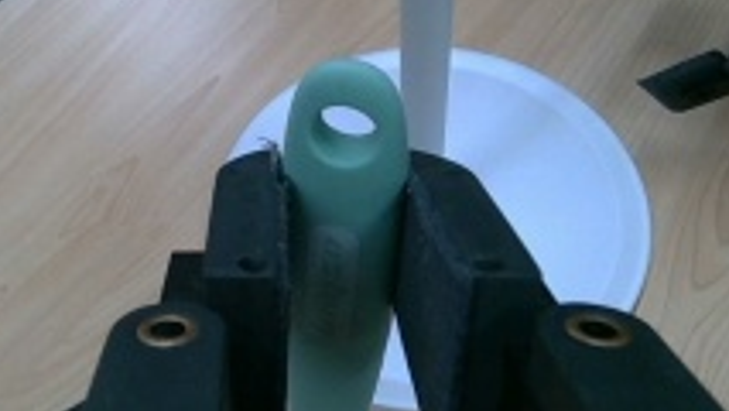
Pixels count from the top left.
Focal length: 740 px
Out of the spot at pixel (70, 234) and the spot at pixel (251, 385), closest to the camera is the spot at pixel (251, 385).
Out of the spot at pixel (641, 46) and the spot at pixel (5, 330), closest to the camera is the spot at pixel (5, 330).
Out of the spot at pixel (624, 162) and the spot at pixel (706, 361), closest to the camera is the spot at pixel (706, 361).
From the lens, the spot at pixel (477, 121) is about 15.9 inches away.
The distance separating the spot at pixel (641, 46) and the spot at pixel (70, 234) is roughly 13.1 inches.
